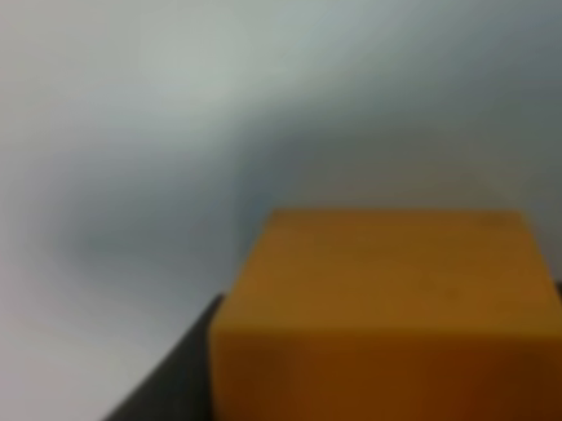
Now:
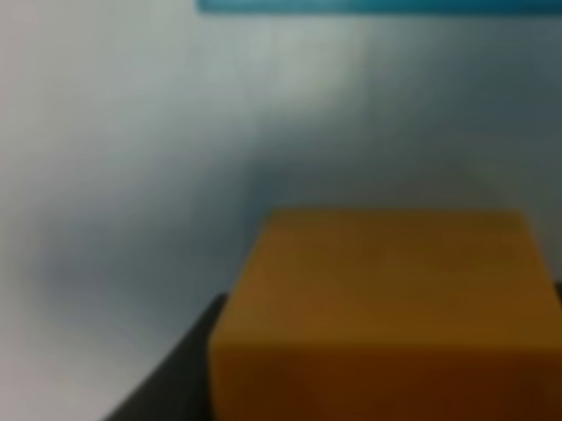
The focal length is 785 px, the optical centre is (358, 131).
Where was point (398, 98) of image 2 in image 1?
out of view
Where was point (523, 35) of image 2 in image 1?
out of view
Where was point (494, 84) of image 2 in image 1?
out of view
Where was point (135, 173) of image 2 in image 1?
out of view
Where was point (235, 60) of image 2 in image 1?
out of view
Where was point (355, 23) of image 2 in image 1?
out of view
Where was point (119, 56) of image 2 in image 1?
out of view
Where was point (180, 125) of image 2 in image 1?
out of view
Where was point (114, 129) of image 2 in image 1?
out of view
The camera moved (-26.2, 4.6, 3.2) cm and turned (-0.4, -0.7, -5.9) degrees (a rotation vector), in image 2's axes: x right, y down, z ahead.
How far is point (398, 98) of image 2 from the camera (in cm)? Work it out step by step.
Match in image 1: out of view, so can't triangulate
Depth ≈ 12.6 cm
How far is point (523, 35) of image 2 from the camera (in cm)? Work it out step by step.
Match in image 1: out of view, so can't triangulate
Depth ≈ 12.3 cm
